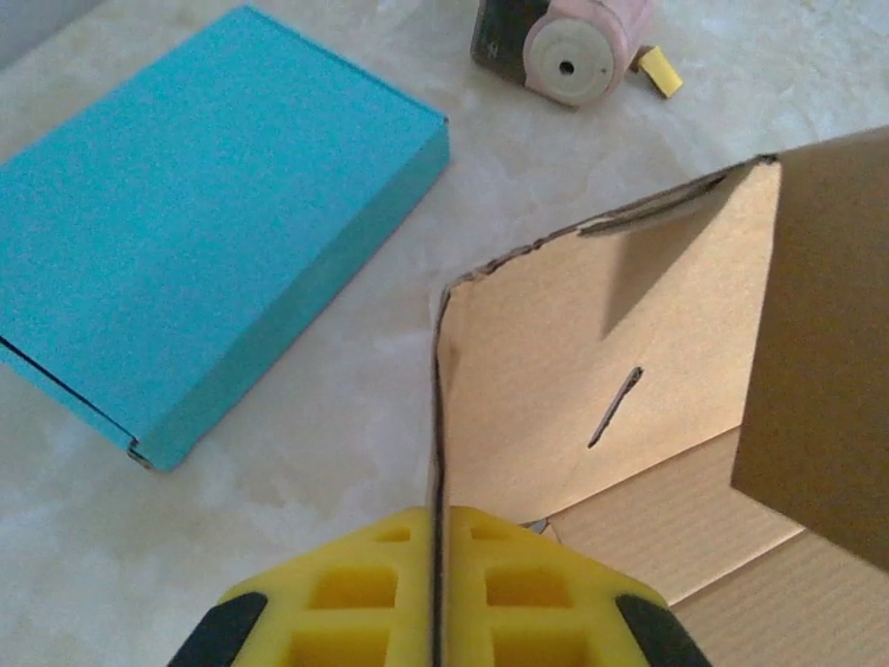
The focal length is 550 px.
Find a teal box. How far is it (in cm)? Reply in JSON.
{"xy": [184, 225], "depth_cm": 21.7}
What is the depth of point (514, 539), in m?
0.08
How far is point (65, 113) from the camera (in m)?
0.27
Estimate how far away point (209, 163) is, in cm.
23.2
